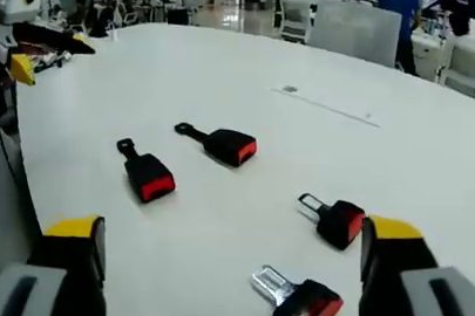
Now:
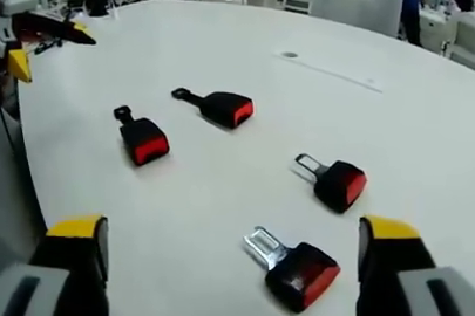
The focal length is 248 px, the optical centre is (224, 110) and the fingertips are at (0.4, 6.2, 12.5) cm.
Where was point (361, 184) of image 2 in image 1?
[362, 222]
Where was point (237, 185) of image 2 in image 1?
[243, 224]
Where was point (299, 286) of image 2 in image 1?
out of view
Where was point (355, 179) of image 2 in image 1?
[356, 217]
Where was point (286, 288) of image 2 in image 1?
out of view
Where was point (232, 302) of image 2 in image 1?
out of view
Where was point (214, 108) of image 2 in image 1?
[217, 145]
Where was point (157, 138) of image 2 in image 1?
[163, 176]
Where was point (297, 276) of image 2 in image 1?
[304, 311]
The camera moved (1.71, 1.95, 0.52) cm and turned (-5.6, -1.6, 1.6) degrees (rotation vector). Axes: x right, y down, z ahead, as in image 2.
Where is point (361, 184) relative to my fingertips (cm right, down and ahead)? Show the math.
Match in image 1: (362, 222)
Lens distortion: too large to triangulate
Depth: about 22.5 cm
Right of the camera: about 14.5 cm
Down from the camera: about 7.8 cm
Offset = (right, down, depth) - fingertips = (14.5, 7.8, 22.5) - (0.4, 6.2, 12.5) = (14.1, 1.6, 10.0) cm
Between the fingers? no
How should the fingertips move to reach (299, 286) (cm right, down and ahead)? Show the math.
Match in image 1: out of view, so can't triangulate
Depth: about 14.1 cm
Right of the camera: about 5.5 cm
Down from the camera: about 12.8 cm
Offset = (right, down, depth) - fingertips = (5.5, 12.8, 14.1) - (0.4, 6.2, 12.5) = (5.1, 6.6, 1.6) cm
Between the fingers? no
